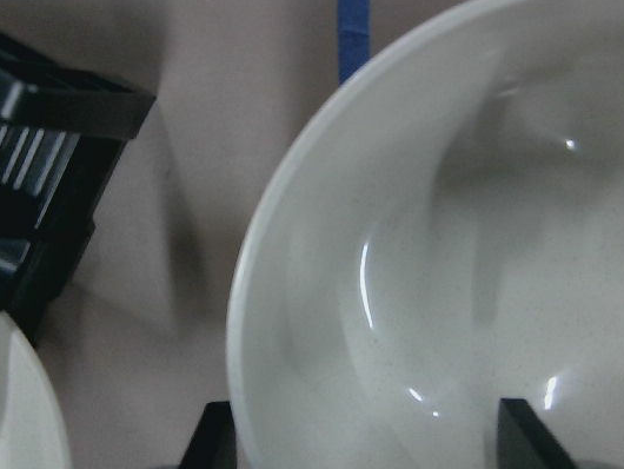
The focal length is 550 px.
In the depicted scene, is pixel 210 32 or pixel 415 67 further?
pixel 210 32

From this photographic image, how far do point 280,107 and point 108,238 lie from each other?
2.77 inches

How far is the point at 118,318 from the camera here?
0.186m

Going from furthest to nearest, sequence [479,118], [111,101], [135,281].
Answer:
[135,281] → [479,118] → [111,101]

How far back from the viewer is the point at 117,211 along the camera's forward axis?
17.8 centimetres

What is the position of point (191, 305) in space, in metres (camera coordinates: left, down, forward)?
(0.041, 0.024, 0.186)

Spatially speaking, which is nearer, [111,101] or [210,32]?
[111,101]

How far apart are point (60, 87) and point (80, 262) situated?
0.086 m

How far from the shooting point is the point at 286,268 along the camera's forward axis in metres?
0.141

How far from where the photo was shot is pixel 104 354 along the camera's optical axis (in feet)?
0.620

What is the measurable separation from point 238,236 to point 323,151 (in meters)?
0.074

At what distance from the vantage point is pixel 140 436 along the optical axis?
197 mm

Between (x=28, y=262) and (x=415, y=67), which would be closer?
(x=415, y=67)

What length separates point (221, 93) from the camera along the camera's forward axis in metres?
0.170

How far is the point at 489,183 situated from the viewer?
0.180m

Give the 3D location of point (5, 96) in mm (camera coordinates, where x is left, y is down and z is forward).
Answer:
(54, -24, 97)

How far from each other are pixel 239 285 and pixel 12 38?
0.331ft

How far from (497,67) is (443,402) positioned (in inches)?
4.16

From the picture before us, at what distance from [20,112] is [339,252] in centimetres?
9.4

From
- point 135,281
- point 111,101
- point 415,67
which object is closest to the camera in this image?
point 415,67

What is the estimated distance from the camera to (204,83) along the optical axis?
17.0cm

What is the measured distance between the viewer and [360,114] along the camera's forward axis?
11.6 centimetres

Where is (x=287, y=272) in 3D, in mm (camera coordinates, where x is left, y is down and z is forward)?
(6, 10, 143)
